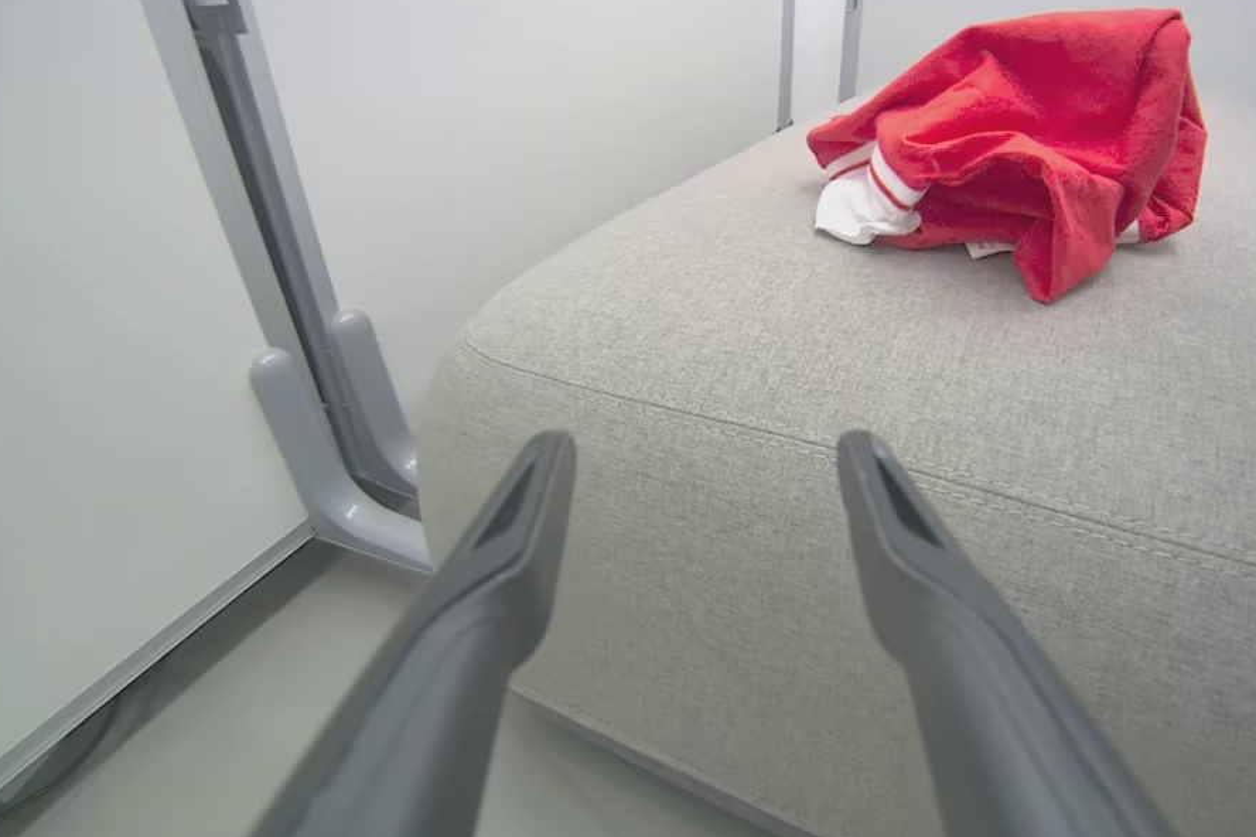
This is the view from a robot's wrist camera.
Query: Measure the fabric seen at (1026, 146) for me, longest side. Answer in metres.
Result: 0.197
